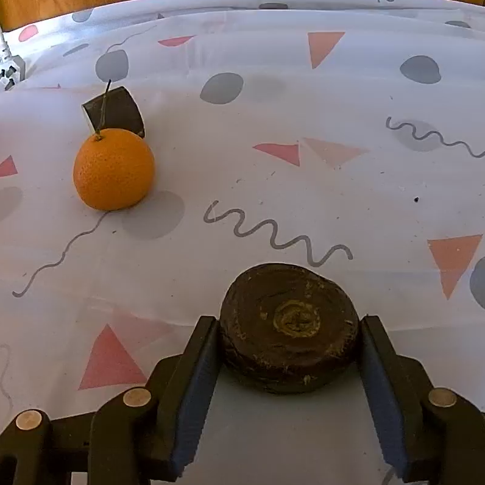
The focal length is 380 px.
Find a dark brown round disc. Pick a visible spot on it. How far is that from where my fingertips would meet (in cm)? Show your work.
Where the fingertips would meet: pixel (291, 328), depth ≈ 12.9 cm
Dark brown round disc: pixel (287, 335), depth ≈ 10.4 cm
Forward = object depth − fingertip depth = 10.4 − 12.9 = -2.5 cm
Right of the fingertips ≈ -0.1 cm
Down from the fingertips ≈ -0.5 cm
Total distance = √(forward² + right² + down²) = √((-2.5)² + (-0.1)² + (-0.5)²) = 2.6 cm
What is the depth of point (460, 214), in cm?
15.7
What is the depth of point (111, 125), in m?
0.175
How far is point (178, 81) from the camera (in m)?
0.243
